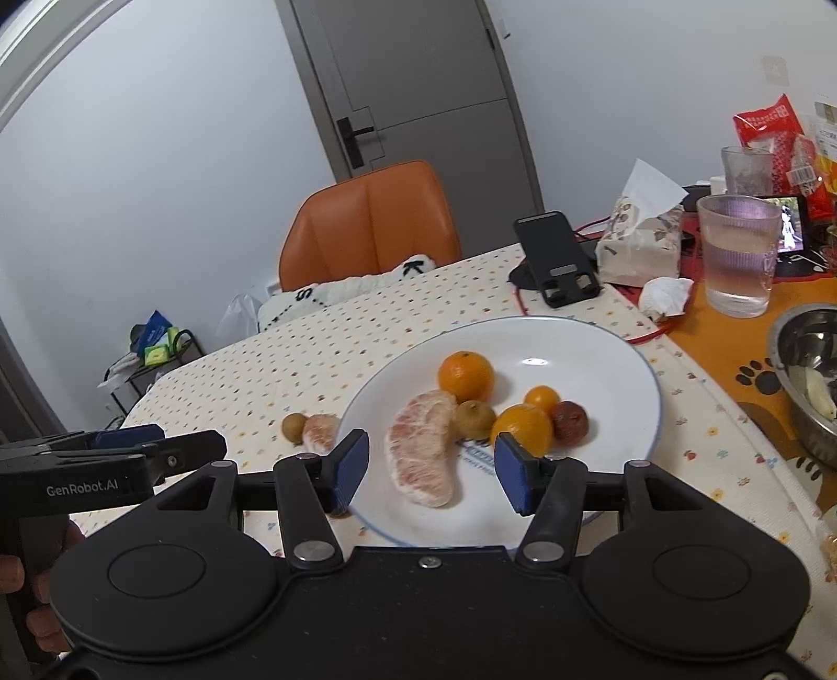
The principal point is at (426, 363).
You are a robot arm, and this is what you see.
Determine the 3D coordinates of the peeled pomelo segment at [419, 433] in the camera frame, defined as x right, y down, z forward, and express them in inches. (-0.3, 2.3, 9.8)
